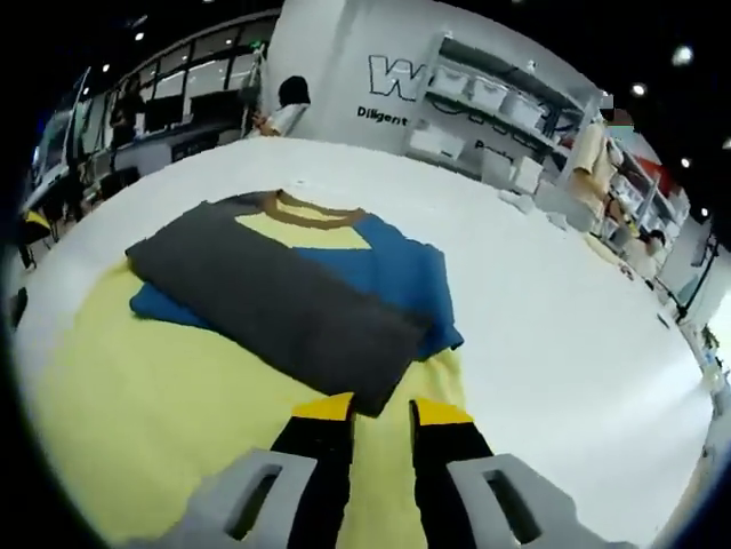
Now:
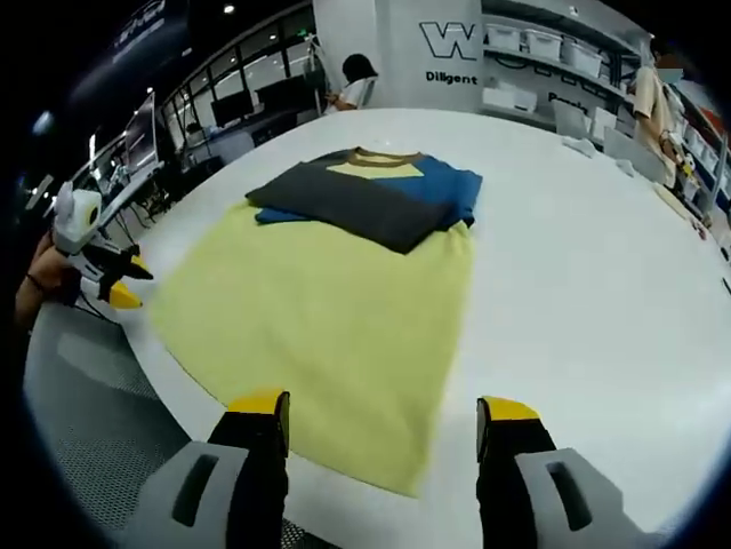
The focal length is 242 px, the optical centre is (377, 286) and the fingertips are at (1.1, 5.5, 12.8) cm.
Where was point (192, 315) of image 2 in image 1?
out of view
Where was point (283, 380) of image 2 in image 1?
out of view
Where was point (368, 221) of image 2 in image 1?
[297, 345]
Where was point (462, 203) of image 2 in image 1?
[442, 311]
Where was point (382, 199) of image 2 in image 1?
[313, 291]
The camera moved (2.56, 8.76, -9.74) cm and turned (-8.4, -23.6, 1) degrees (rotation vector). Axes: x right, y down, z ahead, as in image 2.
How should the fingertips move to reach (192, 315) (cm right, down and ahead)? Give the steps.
In image 1: out of view, so can't triangulate
Depth ≈ 20.1 cm
Right of the camera ≈ -19.8 cm
Down from the camera ≈ 3.0 cm
Offset = (right, down, depth) - fingertips = (-19.8, 3.0, 20.1) - (1.1, 5.5, 12.8) = (-20.9, -2.5, 7.3) cm
Between the fingers? no
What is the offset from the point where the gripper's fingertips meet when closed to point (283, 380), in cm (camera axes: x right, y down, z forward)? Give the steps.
In image 1: out of view, so can't triangulate
Depth ≈ 15.3 cm
Right of the camera ≈ -6.7 cm
Down from the camera ≈ 6.6 cm
Offset = (right, down, depth) - fingertips = (-6.7, 6.6, 15.3) - (1.1, 5.5, 12.8) = (-7.8, 1.1, 2.5) cm
Between the fingers? no
